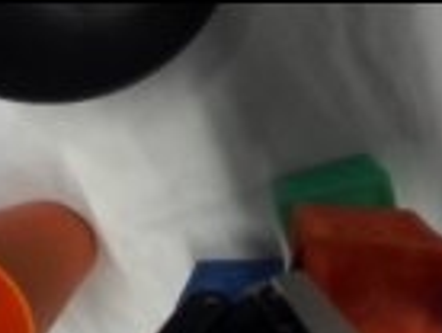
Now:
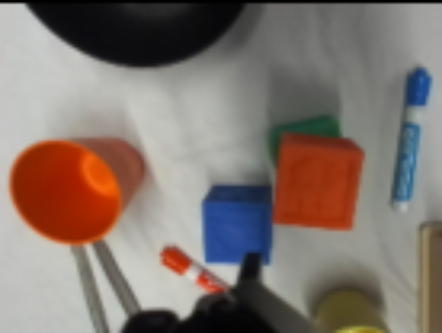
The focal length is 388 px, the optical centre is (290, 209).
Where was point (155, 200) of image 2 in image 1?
[115, 285]
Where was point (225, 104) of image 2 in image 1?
[209, 146]
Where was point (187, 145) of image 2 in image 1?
[156, 208]
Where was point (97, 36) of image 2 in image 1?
out of view
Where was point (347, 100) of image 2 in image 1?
[393, 133]
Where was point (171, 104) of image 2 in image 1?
[128, 149]
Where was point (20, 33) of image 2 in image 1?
out of view
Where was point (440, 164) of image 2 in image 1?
out of view
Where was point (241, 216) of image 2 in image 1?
hidden
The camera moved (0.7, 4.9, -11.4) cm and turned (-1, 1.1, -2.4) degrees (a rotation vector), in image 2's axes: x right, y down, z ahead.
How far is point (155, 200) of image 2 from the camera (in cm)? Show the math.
Match in image 1: (115, 285)
Lens distortion: small
Without the rotation = (115, 285) rotated by (1, -1.1, 2.4) degrees = (104, 271)
Parallax in y = 271 - 200 = 71 px
Pixels from centre = 271 - 209 = 62 px
Depth = (focal length * move down - pixels from centre * move ahead) / parallax = (388 * 4.9 - 62 * (-11.4)) / 71 = (1901.2 - (-706.8)) / 71 = 2608 / 71 = 36.7 cm
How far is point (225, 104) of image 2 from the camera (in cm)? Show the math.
Match in image 1: (209, 146)
Lens distortion: small
Without the rotation = (209, 146) rotated by (1, -1.1, 2.4) degrees = (204, 135)
Parallax in y = 135 - 104 = 31 px
Pixels from centre = 135 - 209 = -74 px
Depth = (focal length * move down - pixels from centre * move ahead) / parallax = (388 * 4.9 - (-74) * (-11.4)) / 31 = (1901.2 - 843.6) / 31 = 1057.6 / 31 = 34.1 cm
